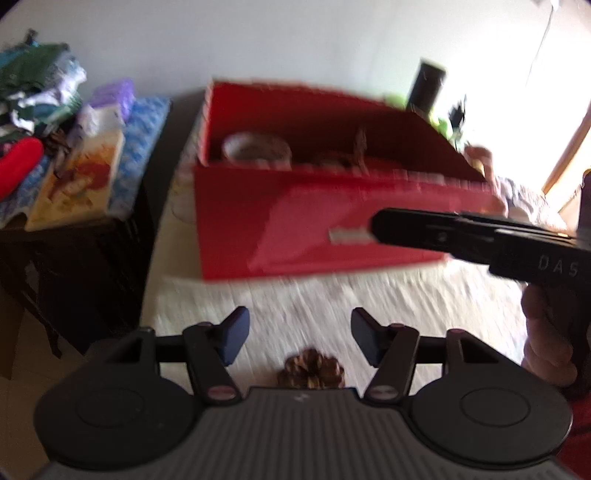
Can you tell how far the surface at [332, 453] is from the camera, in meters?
0.041 meters
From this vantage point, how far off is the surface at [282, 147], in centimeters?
33.3 centimeters
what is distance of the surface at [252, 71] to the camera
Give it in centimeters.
61.2 centimeters
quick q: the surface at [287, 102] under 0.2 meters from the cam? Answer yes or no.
No
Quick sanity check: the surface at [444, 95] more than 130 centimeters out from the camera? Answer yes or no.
No
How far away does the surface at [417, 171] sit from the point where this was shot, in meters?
0.375 meters
